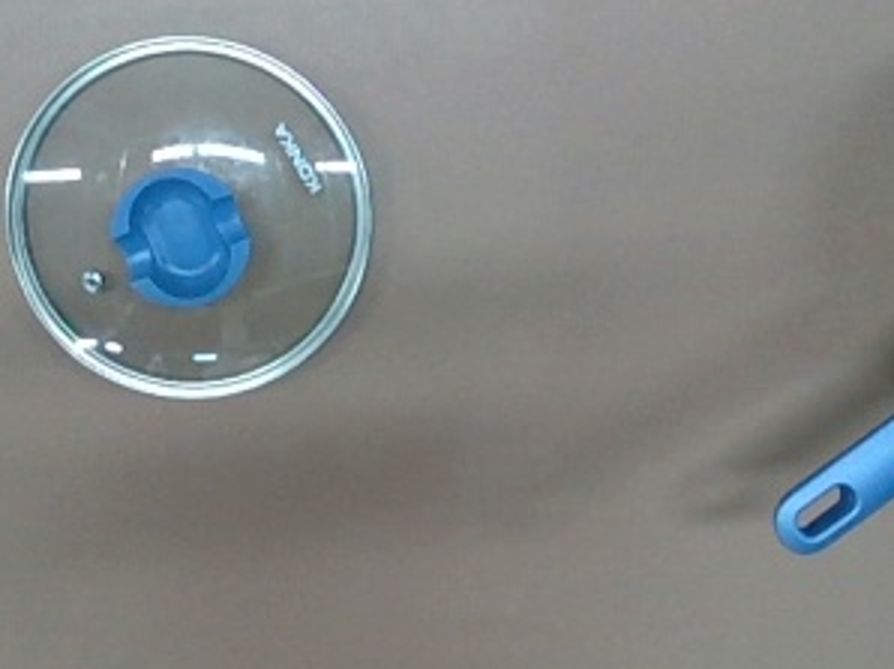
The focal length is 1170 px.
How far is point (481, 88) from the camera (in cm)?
54.7
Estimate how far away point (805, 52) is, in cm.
55.2
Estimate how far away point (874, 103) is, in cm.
55.8
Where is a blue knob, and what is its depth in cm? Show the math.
Location: (178, 229)
Edges: (154, 172), (209, 302)
Span in the image = √((209 − 154)² + (302 − 172)²) = 141 px
Physical span ≈ 6.0 cm
Depth = focal length × physical span / span in the image = 1170 × 6.0 / 141 = 49.8 cm
